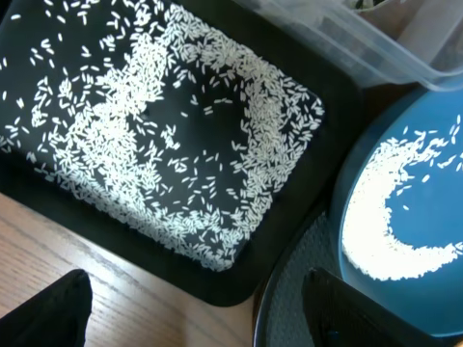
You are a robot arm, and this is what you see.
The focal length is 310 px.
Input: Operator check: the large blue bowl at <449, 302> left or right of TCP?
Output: right
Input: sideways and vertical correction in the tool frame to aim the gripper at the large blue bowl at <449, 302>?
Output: right: 218 millimetres and down: 145 millimetres
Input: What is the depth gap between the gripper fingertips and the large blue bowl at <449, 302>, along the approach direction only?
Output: 122 millimetres
